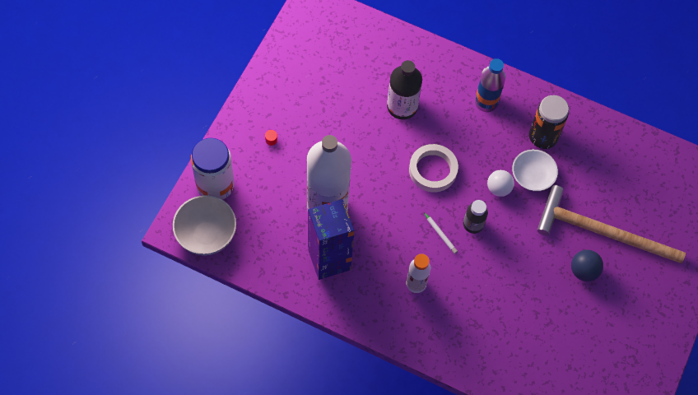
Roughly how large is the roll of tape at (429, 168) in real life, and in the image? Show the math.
True span ≈ 10.4 cm
Opposite edges: (409, 168), (457, 168)
Apparent span = 457 − 409 = 48 px
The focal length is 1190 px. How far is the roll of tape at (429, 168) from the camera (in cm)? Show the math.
Depth = focal length × true span ÷ apparent span = 1190 × 10.4 ÷ 48 = 257.8 cm
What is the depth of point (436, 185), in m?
2.566
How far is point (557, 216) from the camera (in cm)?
254.9
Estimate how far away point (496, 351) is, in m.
2.442
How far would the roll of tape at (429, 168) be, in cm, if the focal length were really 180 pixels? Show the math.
Depth = focal length × true span ÷ apparent span = 180 × 10.4 ÷ 48 = 39.0 cm
